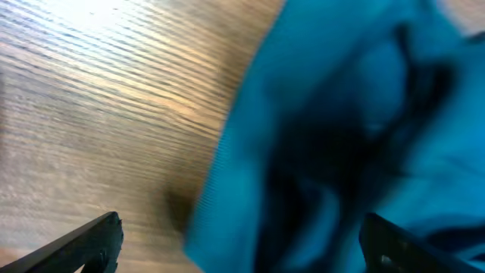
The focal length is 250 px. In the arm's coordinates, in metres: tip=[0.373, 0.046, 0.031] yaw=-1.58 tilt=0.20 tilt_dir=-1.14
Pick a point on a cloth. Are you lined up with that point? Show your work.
Cloth: at (352, 139)
Going straight down, the gripper lands at: (226, 168)
Error right in the image: about 0.076 m
Error up in the image: about 0.014 m
Image right, in the arm's axes = (cos(yaw), sin(yaw)) = (cos(-1.58), sin(-1.58)) = (-0.009, -1.000)
Image up, in the arm's axes = (-sin(yaw), cos(yaw)) = (1.000, -0.009)
Move = error right * image right + error up * image up = 0.076 * (-0.009, -1.000) + 0.014 * (1.000, -0.009) = (0.013, -0.076) m
Target = tip + move = (0.373, 0.046) + (0.013, -0.076) = (0.386, -0.030) m
Length of the move = sqrt(0.013^2 + (-0.076)^2) = 0.077 m
Lined up (within 0.02 m)? 0.077 >= 0.02, so no
